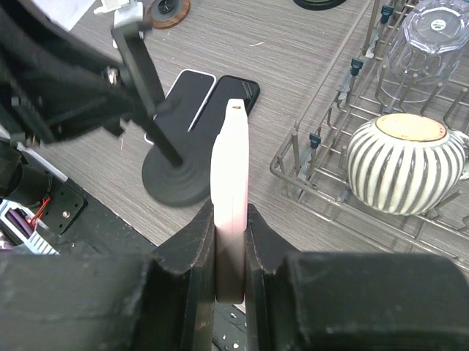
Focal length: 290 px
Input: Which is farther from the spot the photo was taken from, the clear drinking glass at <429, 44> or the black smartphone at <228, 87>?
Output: the black smartphone
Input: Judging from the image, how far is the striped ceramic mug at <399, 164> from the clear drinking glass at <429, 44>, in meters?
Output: about 0.144 m
